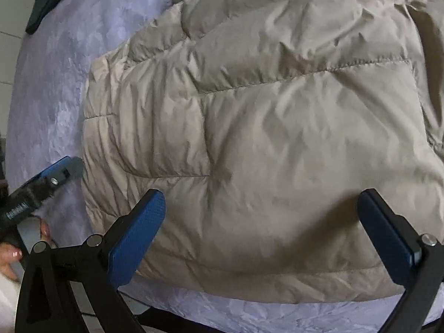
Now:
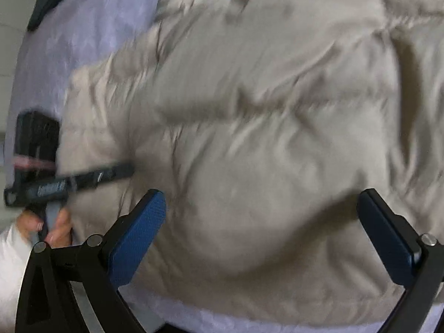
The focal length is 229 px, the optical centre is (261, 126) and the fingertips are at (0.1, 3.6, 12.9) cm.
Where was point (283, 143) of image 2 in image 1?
[332, 99]
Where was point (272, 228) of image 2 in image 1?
[319, 191]
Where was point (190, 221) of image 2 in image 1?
[227, 192]
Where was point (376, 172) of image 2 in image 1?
[417, 126]
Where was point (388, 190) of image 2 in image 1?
[427, 144]
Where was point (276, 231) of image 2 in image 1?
[321, 195]
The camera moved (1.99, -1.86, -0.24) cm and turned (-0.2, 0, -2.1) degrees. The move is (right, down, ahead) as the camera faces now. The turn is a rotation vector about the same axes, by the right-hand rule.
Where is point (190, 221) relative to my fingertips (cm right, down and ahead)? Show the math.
In image 1: (227, 192)
Lens distortion: too large to triangulate
Depth by eye ≈ 14.6 cm
Right of the camera ≈ -5.0 cm
Down from the camera ≈ 6.7 cm
Offset = (right, down, depth) − fingertips = (-5.0, 6.7, 14.6) − (0.1, 3.6, 12.9) = (-5.1, 3.1, 1.7) cm
Between the fingers? no
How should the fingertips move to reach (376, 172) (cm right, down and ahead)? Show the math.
In image 1: (417, 126)
Lens distortion: too large to triangulate
Depth by eye ≈ 12.1 cm
Right of the camera ≈ 6.8 cm
Down from the camera ≈ 2.7 cm
Offset = (right, down, depth) − fingertips = (6.8, 2.7, 12.1) − (0.1, 3.6, 12.9) = (6.7, -0.9, -0.8) cm
Between the fingers? no
